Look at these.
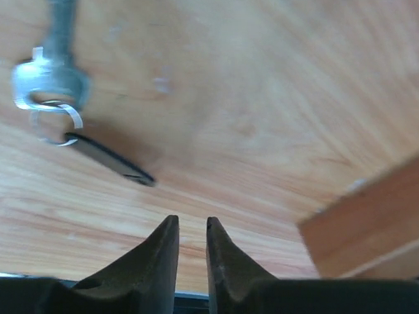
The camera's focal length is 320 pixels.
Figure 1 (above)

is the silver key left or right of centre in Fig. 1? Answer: left
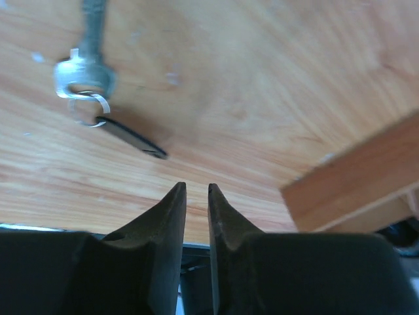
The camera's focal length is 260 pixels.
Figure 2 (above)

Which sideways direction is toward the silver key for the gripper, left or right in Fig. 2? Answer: left
